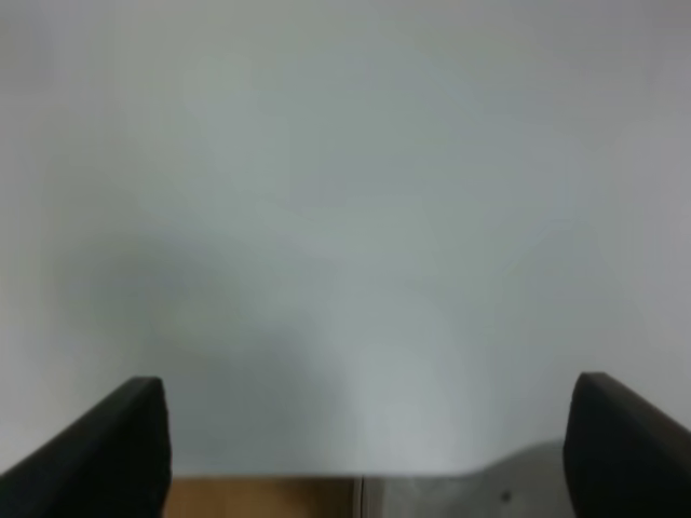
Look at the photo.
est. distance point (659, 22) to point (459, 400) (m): 0.17
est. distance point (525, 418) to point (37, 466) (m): 0.24
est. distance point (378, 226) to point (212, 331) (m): 0.08
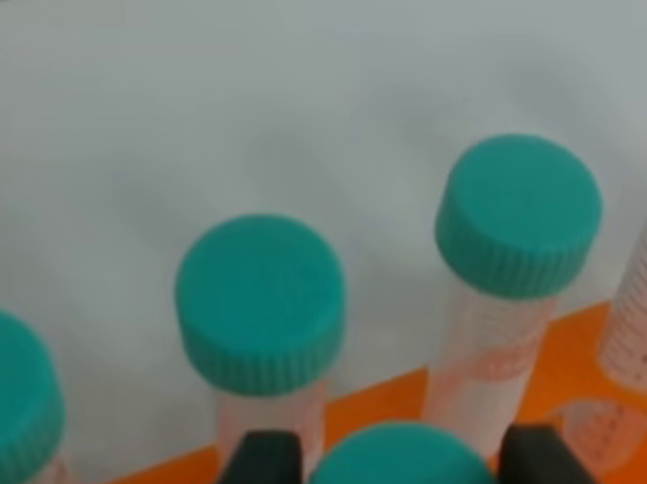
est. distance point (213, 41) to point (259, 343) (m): 0.22
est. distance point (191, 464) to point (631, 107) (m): 0.18
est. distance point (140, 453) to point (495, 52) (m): 0.16
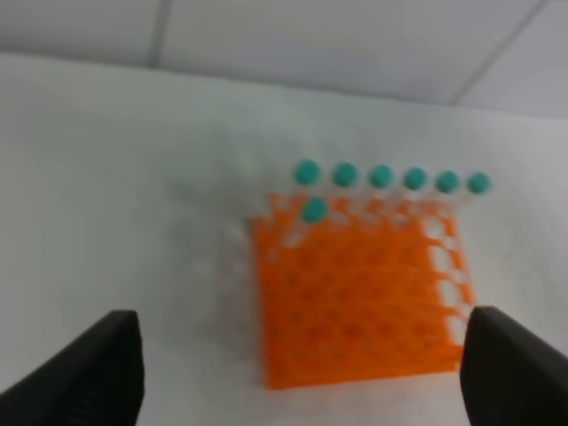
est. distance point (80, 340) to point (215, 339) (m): 0.37
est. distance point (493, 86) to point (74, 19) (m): 0.51
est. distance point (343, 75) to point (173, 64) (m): 0.20
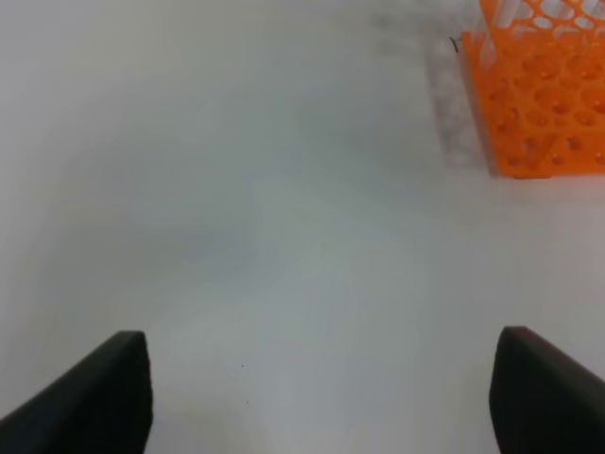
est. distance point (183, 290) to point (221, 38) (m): 0.30
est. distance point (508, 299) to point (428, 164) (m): 0.13
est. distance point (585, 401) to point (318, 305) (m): 0.31
